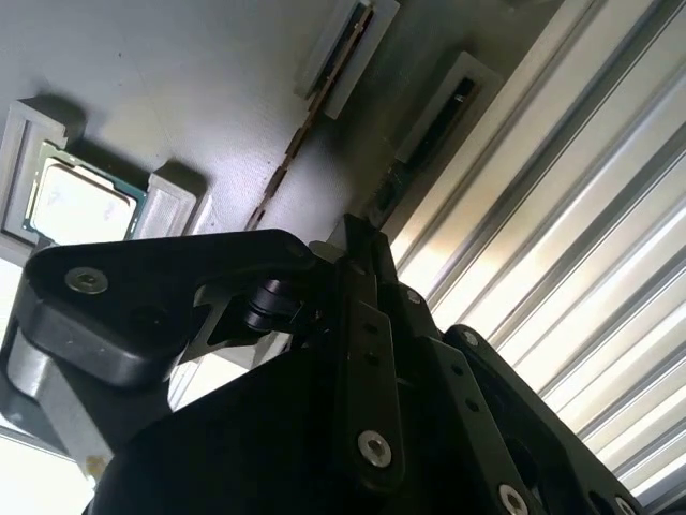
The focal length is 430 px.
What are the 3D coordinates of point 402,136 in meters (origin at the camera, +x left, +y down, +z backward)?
(-0.022, -0.044, -0.157)

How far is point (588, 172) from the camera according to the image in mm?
162

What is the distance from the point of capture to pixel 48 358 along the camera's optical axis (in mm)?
68

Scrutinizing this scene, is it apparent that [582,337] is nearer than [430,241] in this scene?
No

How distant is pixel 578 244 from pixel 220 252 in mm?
149

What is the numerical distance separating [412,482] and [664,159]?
0.16m

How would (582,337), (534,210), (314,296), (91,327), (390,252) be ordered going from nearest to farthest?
(91,327) < (314,296) < (390,252) < (534,210) < (582,337)

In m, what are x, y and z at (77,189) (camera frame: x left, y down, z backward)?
(0.092, -0.023, -0.146)

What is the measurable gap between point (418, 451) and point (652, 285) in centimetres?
16.6

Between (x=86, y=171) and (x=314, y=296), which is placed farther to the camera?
(x=86, y=171)

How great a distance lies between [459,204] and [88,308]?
0.14 metres

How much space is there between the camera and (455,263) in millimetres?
180

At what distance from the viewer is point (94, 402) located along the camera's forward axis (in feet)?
0.21

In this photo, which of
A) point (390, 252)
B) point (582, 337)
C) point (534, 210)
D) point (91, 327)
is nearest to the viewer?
point (91, 327)

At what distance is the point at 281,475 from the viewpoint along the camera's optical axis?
0.06 meters

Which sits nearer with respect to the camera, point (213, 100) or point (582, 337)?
point (213, 100)

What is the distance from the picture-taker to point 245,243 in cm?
10.3

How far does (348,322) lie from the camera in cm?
8.9

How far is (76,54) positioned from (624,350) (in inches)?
10.03

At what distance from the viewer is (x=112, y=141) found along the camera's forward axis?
0.15m

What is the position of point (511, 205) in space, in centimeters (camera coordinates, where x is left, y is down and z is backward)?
(-6.7, -2.0, -16.8)

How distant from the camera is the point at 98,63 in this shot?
13.8 cm
